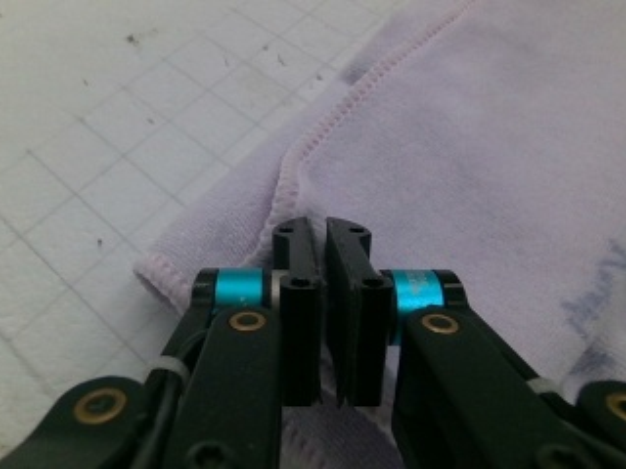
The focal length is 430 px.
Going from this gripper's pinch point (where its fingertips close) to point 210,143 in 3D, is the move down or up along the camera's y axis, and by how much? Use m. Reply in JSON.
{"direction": "up", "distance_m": 0.038}

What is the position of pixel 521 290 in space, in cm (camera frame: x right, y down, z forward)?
(5.9, 1.6, 12.7)

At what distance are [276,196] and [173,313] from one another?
0.045 meters

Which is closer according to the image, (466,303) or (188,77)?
(466,303)

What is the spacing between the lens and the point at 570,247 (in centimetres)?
14.0

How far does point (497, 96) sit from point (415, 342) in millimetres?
145

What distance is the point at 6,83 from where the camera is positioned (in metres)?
0.143

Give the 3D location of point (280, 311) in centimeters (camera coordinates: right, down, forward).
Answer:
(-0.7, 1.5, 8.3)

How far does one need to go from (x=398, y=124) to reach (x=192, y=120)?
3.00 inches

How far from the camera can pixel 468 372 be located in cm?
6.4

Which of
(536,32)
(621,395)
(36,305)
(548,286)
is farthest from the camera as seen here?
(536,32)

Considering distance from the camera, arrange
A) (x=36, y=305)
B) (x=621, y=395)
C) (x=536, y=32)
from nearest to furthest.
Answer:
(x=621, y=395)
(x=36, y=305)
(x=536, y=32)

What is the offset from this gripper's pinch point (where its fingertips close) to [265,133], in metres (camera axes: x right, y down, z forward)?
(-0.015, -0.040, 0.023)

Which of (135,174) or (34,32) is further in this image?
(34,32)

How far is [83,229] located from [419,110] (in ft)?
0.420

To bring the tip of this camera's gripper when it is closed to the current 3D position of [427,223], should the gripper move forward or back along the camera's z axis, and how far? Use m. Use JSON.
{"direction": "forward", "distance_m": 0.026}

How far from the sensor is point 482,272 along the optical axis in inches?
5.14

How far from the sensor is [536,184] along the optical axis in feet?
0.522

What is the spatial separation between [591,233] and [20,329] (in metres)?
0.173

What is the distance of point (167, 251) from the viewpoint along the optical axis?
0.099 m

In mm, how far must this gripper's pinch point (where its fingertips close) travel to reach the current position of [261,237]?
17

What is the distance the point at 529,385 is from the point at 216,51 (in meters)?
0.150

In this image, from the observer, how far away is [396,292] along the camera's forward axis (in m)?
0.087

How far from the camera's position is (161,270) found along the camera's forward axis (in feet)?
0.325

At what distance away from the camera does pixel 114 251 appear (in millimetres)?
119

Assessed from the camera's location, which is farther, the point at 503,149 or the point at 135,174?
the point at 503,149

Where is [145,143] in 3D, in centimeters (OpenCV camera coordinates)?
(-5.6, -3.0, 13.7)
